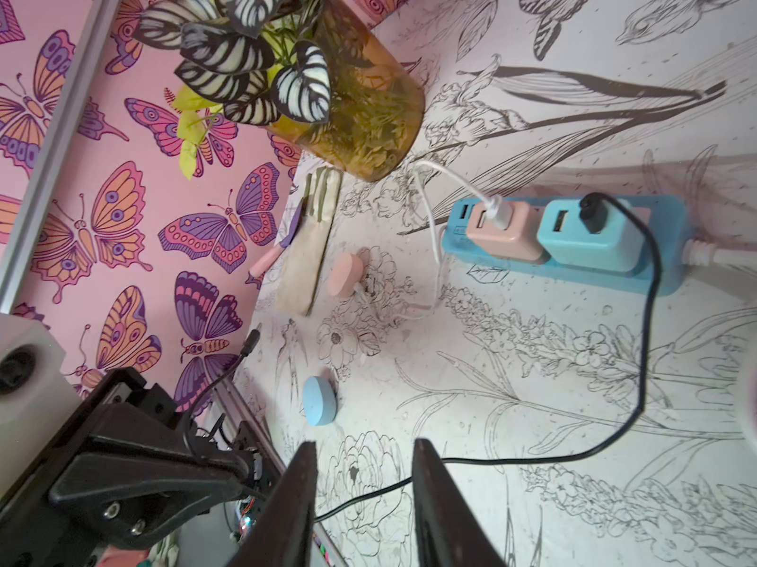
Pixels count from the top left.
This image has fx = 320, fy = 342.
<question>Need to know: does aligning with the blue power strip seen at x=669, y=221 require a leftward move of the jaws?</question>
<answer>No</answer>
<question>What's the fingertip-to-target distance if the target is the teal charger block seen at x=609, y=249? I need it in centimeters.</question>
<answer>Roughly 15.1 centimeters.</answer>
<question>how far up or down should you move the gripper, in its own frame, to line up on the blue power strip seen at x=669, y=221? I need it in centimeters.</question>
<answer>It's 3.5 centimeters up in the gripper's frame.</answer>
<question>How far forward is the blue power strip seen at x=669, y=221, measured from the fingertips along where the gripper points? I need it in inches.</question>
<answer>It's 4.3 inches.</answer>
